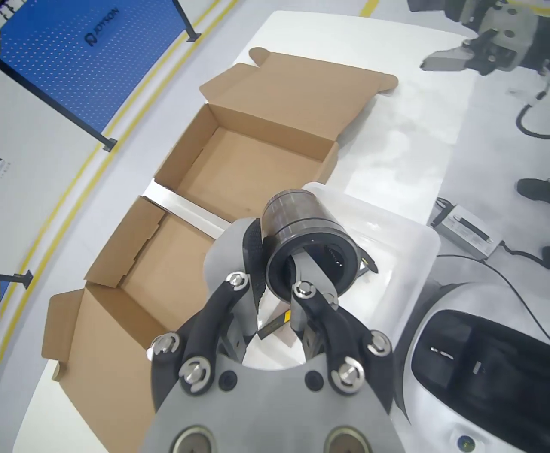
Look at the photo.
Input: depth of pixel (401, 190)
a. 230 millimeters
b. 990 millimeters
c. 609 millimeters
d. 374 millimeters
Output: d
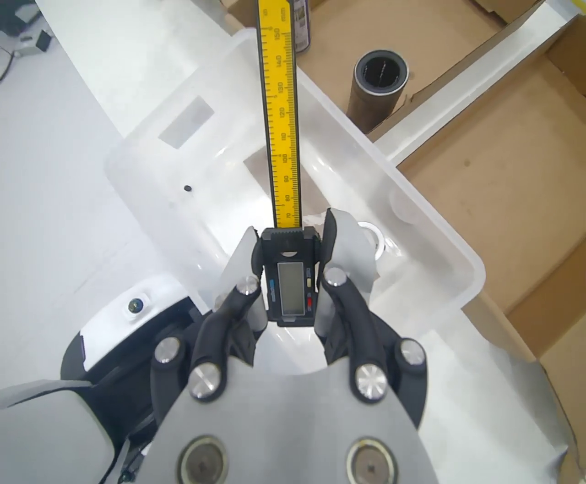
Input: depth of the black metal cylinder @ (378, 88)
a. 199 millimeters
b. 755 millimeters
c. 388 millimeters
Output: a
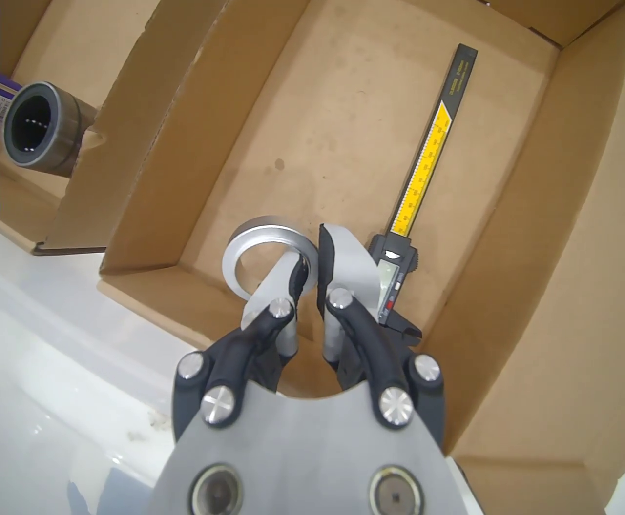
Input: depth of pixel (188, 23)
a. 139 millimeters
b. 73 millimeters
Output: a
